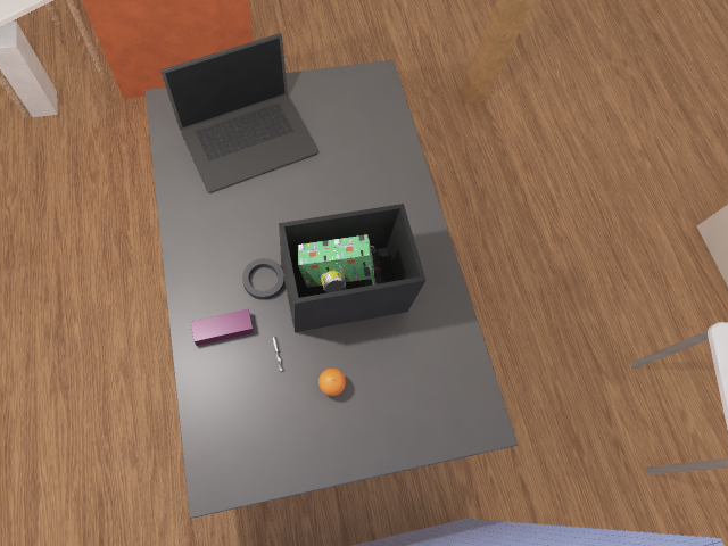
Prompt: depth from camera for the block at (222,327)
a: 8.6 ft
b: 33.0 ft
c: 16.8 ft
d: 4.4 ft
Response: d

Prompt: If you measured straight from the box at (336,259) to the point at (64,256) with a ruler, what would you get?
a: 1.6 ft
b: 4.5 ft
c: 2.7 ft
d: 7.6 ft
Response: b

Prompt: please estimate depth for the laptop at (238,113)
a: 2.7 ft
b: 5.3 ft
Response: b

Prompt: I'm wondering how far the laptop at (238,113) is from the point at (245,327).
a: 2.2 ft
b: 1.2 ft
Response: a

Prompt: How much distance lies between the block at (222,327) and the point at (304,142), point to point?
a: 2.0 ft
b: 1.2 ft
c: 0.5 ft
d: 0.7 ft
Response: a

